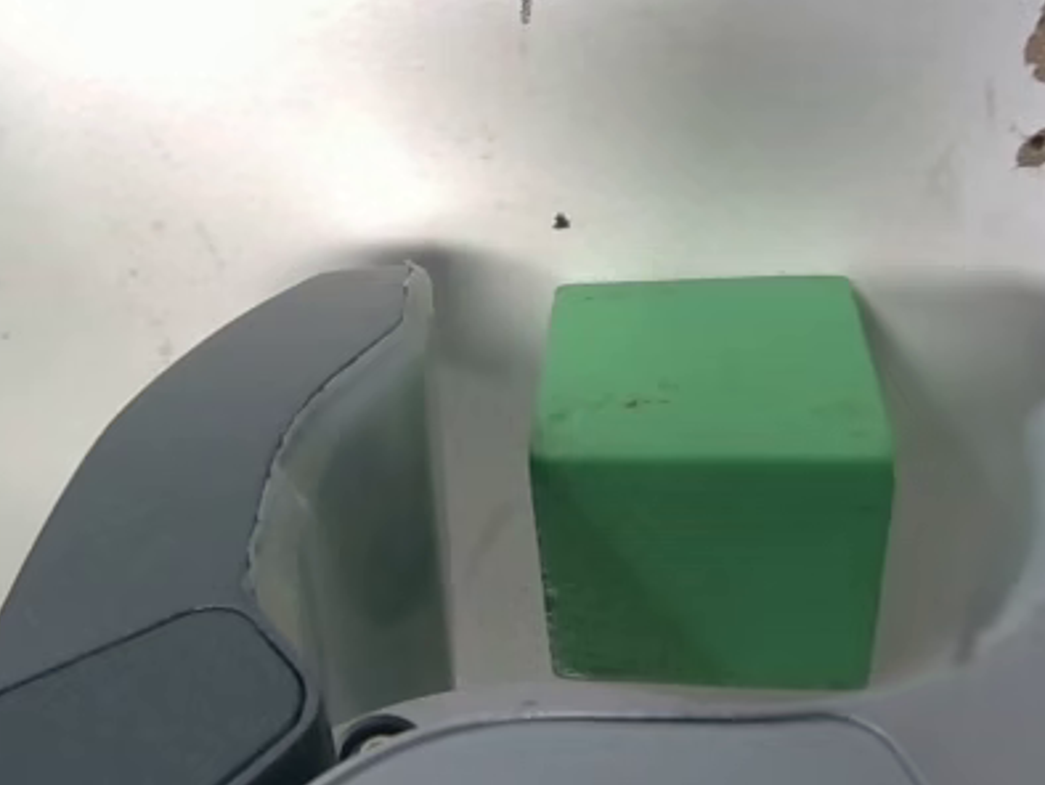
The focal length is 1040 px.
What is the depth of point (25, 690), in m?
0.07
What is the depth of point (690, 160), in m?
0.14
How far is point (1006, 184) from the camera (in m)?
0.13
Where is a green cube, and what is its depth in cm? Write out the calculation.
Pixel: (709, 438)
Edge pixels: (534, 483), (892, 483)
Size in the image = 892 - 534 = 358 px
Physical size ≈ 3.8 cm
Depth = focal length × physical size / size in the image = 1040 × 3.8 / 358 = 11.0 cm
